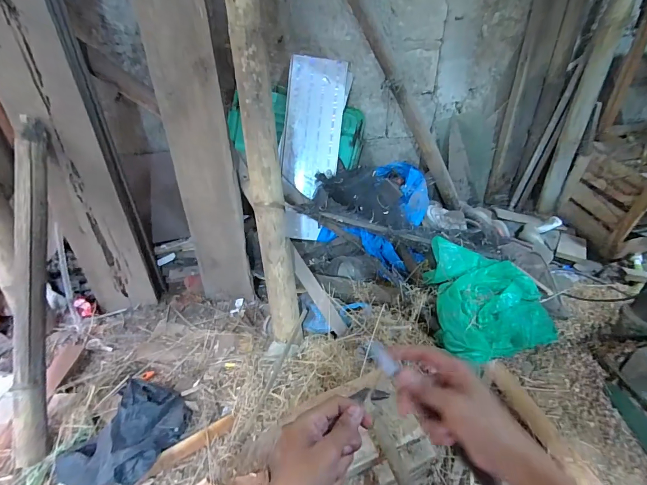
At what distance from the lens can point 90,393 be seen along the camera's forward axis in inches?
34.56

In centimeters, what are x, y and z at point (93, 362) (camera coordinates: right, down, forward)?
(-66.6, 34.7, 102.6)

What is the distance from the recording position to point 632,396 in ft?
2.36

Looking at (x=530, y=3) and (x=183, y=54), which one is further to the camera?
(x=530, y=3)

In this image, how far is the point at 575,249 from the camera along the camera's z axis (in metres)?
1.30

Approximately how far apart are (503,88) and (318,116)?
848mm

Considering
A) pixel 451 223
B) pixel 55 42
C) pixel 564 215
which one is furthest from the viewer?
pixel 564 215

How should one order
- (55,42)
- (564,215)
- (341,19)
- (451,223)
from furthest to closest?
1. (564,215)
2. (451,223)
3. (341,19)
4. (55,42)

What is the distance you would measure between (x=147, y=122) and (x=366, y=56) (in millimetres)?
904

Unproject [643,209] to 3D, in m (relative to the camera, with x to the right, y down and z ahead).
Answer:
(1.153, -0.119, 1.136)

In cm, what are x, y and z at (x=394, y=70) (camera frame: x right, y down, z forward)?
(25.3, -61.1, 113.9)

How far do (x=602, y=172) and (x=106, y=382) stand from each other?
6.100 feet

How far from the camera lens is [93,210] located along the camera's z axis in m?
1.02

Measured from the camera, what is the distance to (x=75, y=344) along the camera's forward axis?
1.09 meters

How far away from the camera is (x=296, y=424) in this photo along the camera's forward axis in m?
0.32

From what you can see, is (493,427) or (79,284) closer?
(493,427)

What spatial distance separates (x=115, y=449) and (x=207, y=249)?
1.837 ft

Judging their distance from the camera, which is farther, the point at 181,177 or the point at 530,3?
the point at 530,3

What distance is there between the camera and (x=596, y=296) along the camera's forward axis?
1.06 metres

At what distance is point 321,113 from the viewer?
1.25 metres

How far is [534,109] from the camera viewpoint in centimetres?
136.8

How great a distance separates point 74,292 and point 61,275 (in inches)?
2.89

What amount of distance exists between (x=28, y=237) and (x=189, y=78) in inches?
21.50
